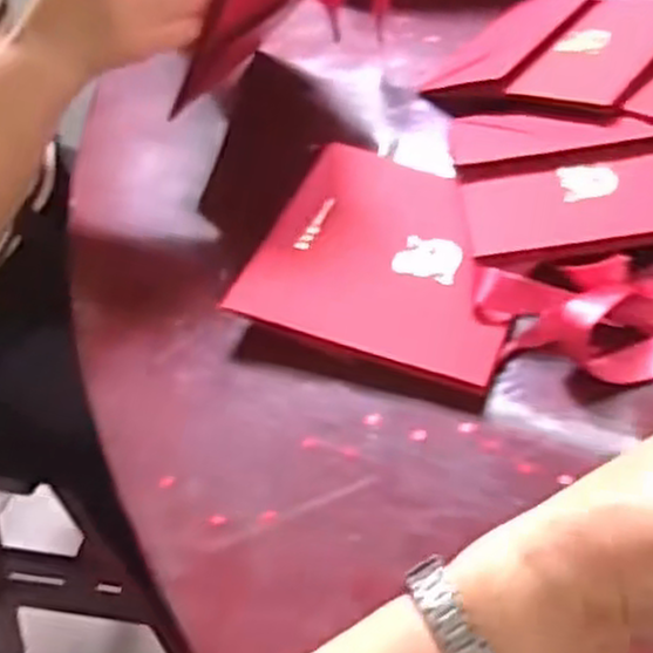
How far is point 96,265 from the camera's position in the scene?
1.688 feet

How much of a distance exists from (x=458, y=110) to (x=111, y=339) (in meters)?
0.260

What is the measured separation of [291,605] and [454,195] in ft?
0.804

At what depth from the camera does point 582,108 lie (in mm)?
521

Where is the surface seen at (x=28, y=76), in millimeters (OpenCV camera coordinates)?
(-166, -140, 504)

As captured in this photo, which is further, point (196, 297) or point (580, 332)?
point (196, 297)

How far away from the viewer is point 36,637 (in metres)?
1.244

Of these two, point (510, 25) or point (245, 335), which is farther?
point (510, 25)

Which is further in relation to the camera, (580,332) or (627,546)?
(580,332)

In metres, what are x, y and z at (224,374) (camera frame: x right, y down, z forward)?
(-0.051, 0.024, 0.459)

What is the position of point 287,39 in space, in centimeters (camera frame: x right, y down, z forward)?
(-2.8, -21.2, 65.0)

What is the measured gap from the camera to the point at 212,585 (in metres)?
0.385

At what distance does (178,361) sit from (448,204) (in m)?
0.172

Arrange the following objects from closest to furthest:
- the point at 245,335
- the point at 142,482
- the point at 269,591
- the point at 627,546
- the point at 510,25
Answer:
the point at 627,546, the point at 269,591, the point at 142,482, the point at 245,335, the point at 510,25

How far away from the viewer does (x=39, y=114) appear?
0.521 meters

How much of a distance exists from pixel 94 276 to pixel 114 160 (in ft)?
0.381

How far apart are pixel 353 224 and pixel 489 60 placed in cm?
18.0

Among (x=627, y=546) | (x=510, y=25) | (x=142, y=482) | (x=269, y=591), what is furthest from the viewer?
(x=510, y=25)

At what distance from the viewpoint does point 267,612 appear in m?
0.374

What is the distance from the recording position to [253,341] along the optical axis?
465 millimetres

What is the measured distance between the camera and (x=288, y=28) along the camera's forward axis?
0.660m

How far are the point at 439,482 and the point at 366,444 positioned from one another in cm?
4.0

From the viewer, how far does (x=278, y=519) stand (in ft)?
1.325
